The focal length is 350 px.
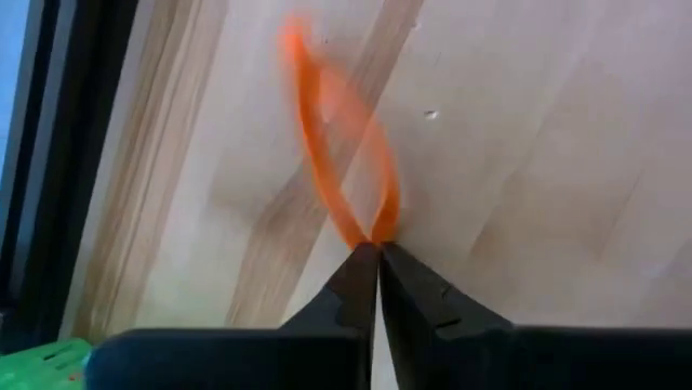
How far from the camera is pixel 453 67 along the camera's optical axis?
0.316ft

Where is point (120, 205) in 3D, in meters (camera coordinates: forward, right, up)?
(0.138, -0.090, -0.003)

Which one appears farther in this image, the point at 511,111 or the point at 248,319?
the point at 248,319

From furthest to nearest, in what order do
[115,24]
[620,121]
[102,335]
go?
[102,335] → [115,24] → [620,121]

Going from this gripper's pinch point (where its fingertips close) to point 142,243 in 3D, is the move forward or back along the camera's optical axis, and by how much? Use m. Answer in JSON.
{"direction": "forward", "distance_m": 0.028}

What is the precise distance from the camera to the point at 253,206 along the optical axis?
0.121m

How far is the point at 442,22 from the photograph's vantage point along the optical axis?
0.095 meters

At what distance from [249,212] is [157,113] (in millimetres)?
50

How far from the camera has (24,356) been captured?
132mm

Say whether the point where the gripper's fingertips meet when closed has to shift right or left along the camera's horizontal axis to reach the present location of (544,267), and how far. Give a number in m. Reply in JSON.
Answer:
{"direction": "right", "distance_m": 0.045}

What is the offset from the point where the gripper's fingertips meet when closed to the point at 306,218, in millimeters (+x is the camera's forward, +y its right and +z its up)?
(6, -24, 12)

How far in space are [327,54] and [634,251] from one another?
0.100 m

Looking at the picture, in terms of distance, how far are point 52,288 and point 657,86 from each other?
22.2 centimetres

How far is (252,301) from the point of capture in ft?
0.415

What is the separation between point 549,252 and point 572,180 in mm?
21

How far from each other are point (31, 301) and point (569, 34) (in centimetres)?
21.1

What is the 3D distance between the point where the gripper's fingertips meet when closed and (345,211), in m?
0.018

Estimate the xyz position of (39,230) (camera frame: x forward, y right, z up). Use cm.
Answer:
(13.4, -11.9, -1.2)

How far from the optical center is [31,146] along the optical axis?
124 mm

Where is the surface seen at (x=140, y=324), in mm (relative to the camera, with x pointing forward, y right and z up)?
(144, -86, -52)

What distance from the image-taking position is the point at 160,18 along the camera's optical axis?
0.120 meters

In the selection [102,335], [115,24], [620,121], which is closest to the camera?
[620,121]

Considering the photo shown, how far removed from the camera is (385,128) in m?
0.104

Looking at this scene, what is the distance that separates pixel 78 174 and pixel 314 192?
0.097m

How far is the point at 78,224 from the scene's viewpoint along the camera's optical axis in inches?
5.67

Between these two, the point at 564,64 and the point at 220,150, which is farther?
the point at 220,150

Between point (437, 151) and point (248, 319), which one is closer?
point (437, 151)
